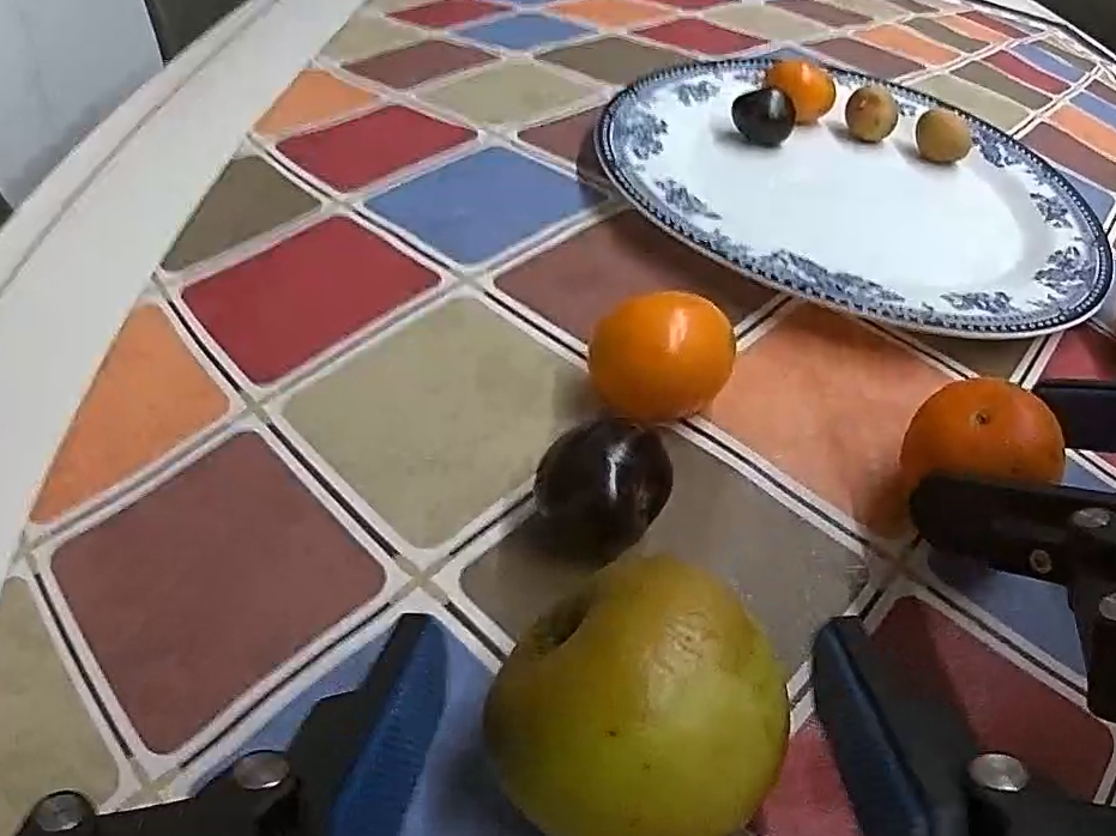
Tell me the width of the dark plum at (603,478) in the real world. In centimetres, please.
The breadth of the dark plum at (603,478) is about 2.8 cm.
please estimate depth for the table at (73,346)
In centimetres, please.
The camera sees the table at (73,346) at a depth of 19.3 cm.
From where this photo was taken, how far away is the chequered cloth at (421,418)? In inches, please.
From the viewpoint of this photo, the chequered cloth at (421,418) is 7.2 in away.
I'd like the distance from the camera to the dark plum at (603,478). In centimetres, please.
From the viewpoint of this photo, the dark plum at (603,478) is 14.7 cm away.
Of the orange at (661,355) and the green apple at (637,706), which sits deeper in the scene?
Of the orange at (661,355) and the green apple at (637,706), the one sitting further away is the orange.
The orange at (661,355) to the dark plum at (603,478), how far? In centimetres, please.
The orange at (661,355) and the dark plum at (603,478) sit about 3.9 cm from each other.
